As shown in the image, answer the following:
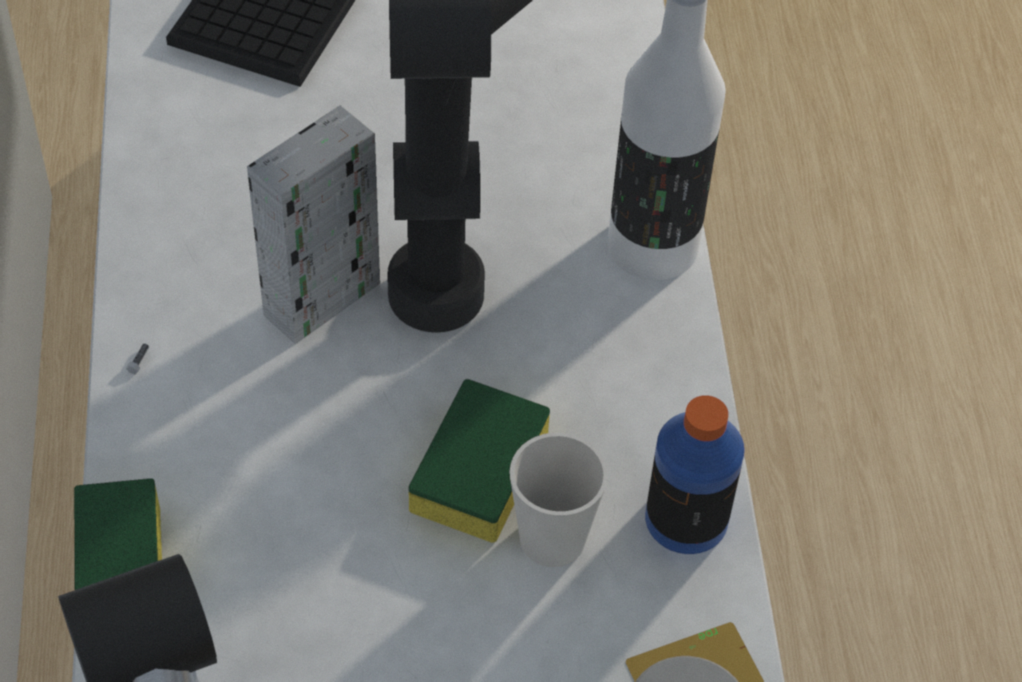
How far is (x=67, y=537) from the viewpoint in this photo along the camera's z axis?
2.508 metres

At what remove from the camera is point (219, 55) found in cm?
175.5

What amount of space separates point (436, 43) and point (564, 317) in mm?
397

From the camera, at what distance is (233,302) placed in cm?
160.6

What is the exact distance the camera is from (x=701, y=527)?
1.449 m

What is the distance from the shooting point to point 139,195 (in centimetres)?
166.9

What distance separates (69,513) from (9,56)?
586 millimetres

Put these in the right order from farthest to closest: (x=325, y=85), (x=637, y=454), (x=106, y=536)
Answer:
(x=325, y=85) > (x=637, y=454) > (x=106, y=536)

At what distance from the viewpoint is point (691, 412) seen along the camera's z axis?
138.6 cm

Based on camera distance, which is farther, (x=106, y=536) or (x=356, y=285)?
(x=356, y=285)

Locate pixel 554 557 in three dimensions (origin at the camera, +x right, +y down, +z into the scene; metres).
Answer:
(0.032, 0.157, 1.453)

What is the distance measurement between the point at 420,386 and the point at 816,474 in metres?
1.145

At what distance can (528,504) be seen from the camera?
139.6 centimetres

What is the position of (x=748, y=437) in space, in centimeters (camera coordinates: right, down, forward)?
(31.2, 12.7, 263.0)

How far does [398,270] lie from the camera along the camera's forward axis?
1.586 meters

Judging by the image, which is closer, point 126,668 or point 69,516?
point 126,668

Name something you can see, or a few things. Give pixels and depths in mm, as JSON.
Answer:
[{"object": "sponge", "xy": [475, 460], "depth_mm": 1482}, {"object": "box", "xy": [316, 223], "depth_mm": 1494}]

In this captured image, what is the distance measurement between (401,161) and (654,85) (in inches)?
7.66
